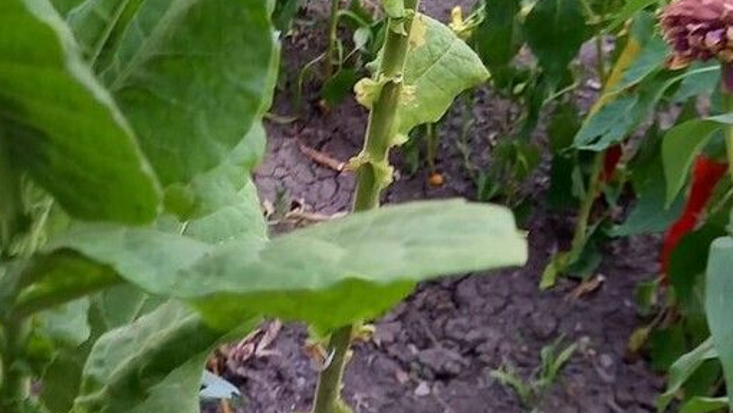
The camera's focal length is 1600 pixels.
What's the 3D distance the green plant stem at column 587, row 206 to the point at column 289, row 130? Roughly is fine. The direct distance between the green plant stem at column 587, row 206 and the point at column 289, row 130 works out to 0.4 meters.
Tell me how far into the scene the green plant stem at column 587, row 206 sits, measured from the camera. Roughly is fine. In this image, the depth of the green plant stem at column 587, row 206 is roughly 1.5 meters.
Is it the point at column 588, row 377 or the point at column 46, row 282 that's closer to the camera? Checking the point at column 588, row 377 against the point at column 46, row 282, the one with less depth is the point at column 46, row 282.
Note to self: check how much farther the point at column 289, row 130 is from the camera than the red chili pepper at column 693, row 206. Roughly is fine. From the viewpoint, the point at column 289, row 130 is farther than the red chili pepper at column 693, row 206 by approximately 0.5 meters.
